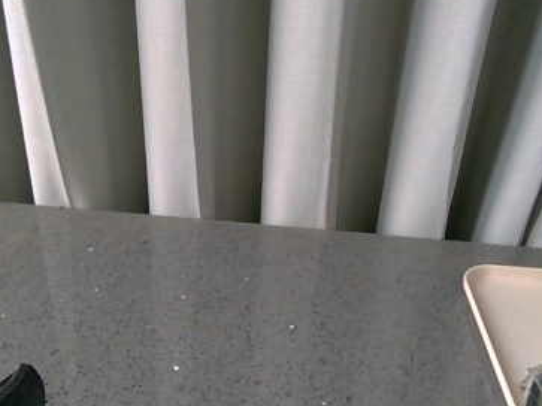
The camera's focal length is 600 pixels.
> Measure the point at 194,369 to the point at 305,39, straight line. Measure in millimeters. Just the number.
311
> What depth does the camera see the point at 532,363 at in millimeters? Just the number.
486
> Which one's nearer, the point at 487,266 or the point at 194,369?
point at 194,369
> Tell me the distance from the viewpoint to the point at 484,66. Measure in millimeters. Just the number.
599
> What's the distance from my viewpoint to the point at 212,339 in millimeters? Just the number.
484
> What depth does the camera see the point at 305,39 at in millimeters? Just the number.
562
